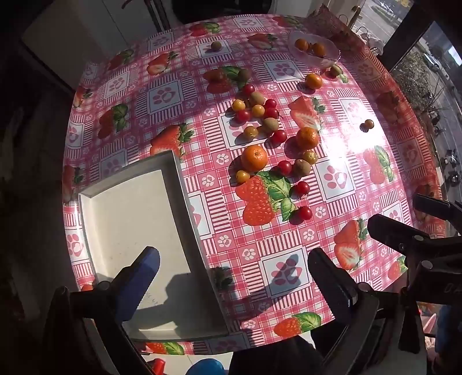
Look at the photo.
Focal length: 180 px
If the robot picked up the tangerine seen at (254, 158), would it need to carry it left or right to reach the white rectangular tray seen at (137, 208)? left
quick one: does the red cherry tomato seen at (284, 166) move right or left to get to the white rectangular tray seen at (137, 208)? left
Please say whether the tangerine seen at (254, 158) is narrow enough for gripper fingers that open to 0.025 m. no
